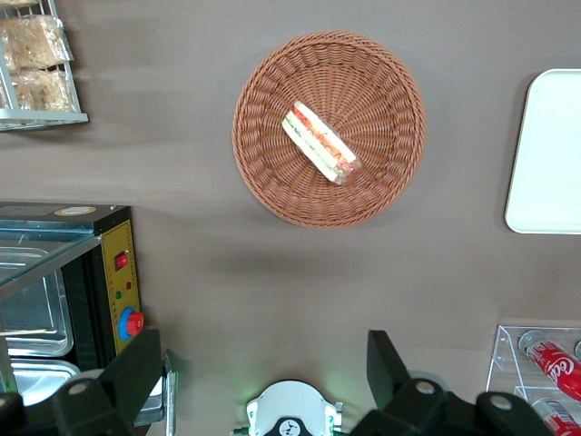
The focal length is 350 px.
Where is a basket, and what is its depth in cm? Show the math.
Pixel: (272, 109)
Edge pixels: (329, 32), (329, 227)
Size in the image = 227 - 32 = 195 px
Physical size: about 29.1 cm
Depth = focal length * physical size / size in the image = 350 * 29.1 / 195 = 52.2 cm
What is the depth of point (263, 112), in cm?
57.1
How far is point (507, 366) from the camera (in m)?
0.696
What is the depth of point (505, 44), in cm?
54.3
